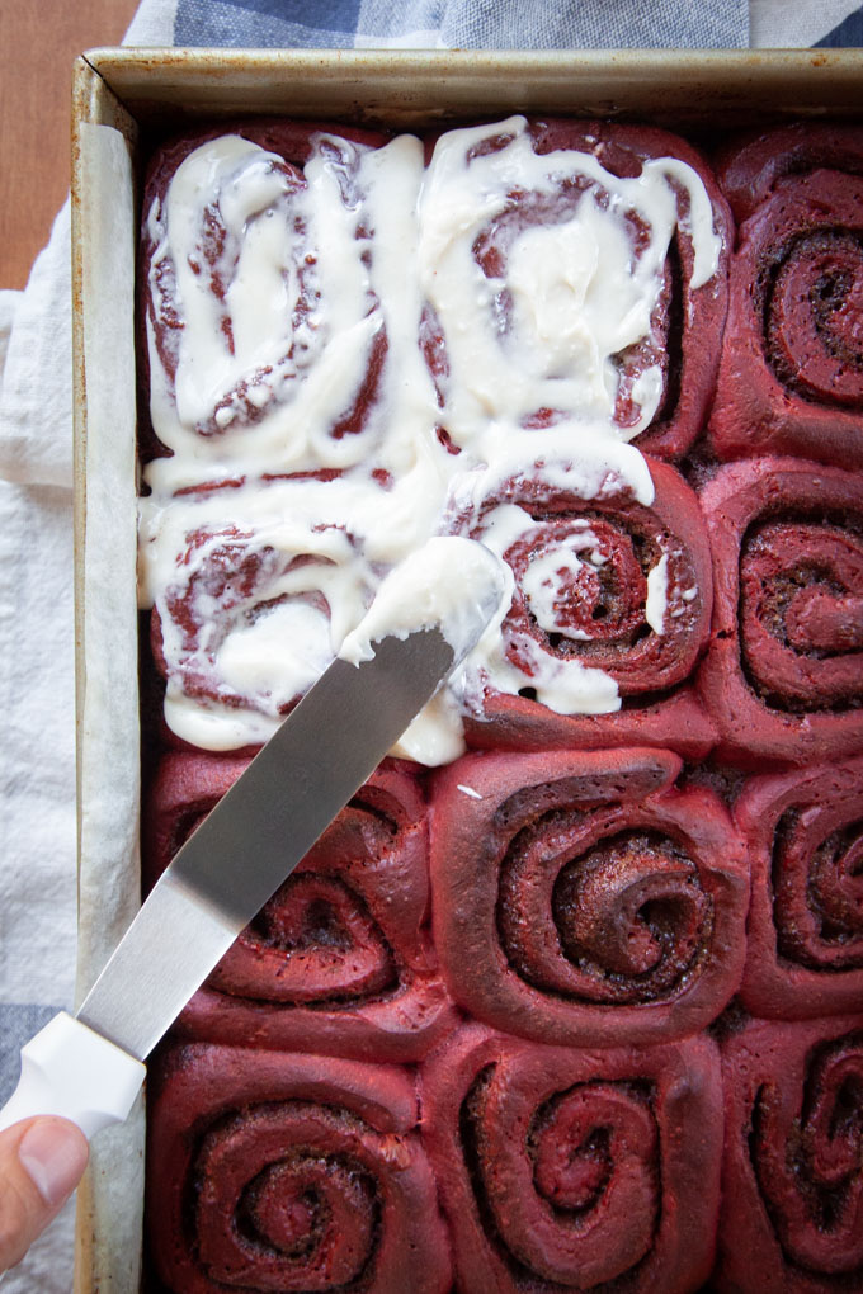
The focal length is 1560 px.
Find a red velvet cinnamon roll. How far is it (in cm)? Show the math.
Pixel: (262, 298)
Opposite edges: (264, 124), (274, 468)
Size in the image = √((274 - 264)² + (468 - 124)²) = 344 px
Actual size ≈ 8.5 cm
Distance from the camera = focal length · actual size / size in the image = 1560 · 8.5 / 344 = 38.5 cm
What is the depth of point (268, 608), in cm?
38.8
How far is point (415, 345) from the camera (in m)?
0.387
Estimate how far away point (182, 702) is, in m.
0.385
